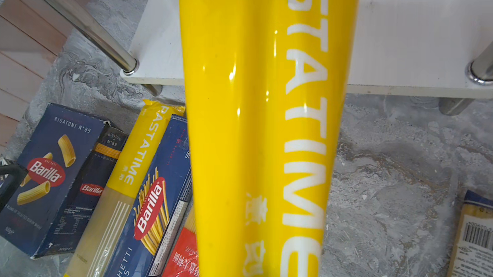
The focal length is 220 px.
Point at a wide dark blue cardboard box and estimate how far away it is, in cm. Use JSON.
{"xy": [68, 157], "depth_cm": 34.2}
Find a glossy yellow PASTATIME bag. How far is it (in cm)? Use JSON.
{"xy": [269, 16], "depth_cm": 6.1}
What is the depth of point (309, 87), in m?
0.06
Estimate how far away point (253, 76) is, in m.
0.06
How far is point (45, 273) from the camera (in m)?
0.37
